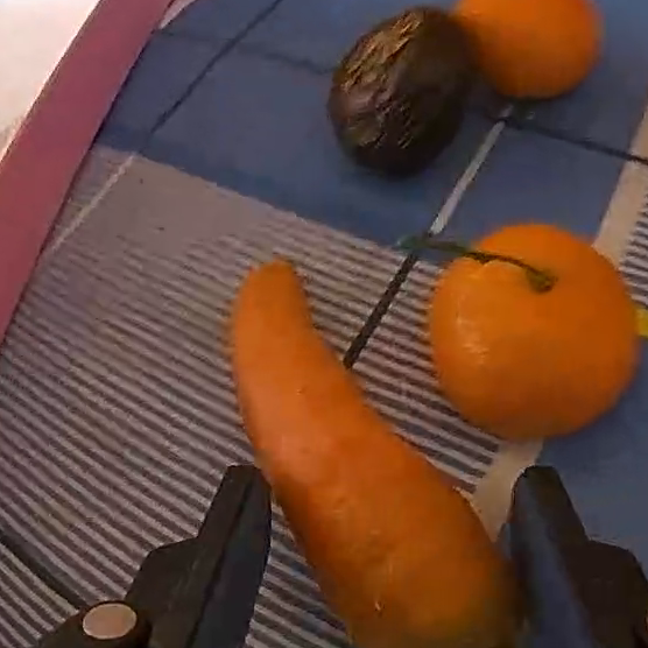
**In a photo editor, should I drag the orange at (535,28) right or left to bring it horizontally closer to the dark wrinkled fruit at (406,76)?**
left

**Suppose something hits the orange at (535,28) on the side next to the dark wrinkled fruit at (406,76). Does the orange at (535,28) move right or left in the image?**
right

